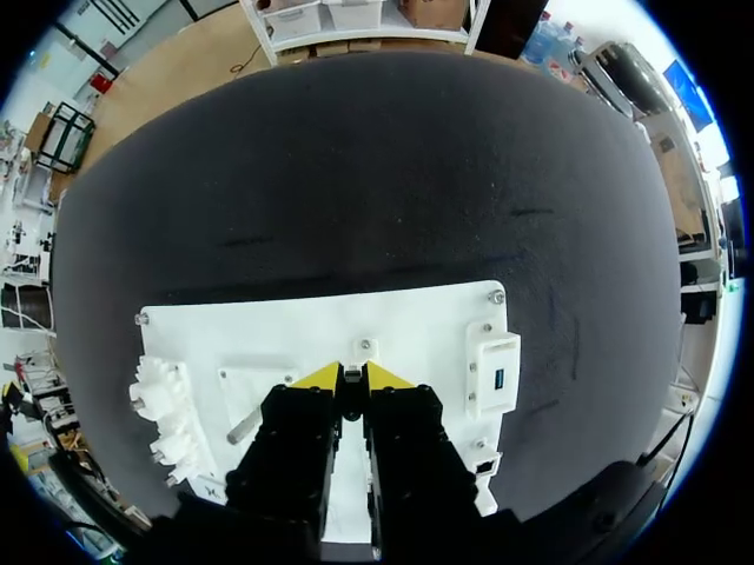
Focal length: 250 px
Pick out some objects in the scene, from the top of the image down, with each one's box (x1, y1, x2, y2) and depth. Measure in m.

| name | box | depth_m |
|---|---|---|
| white plastic board | [141, 281, 508, 543] | 0.149 |
| metal peg | [226, 408, 262, 445] | 0.118 |

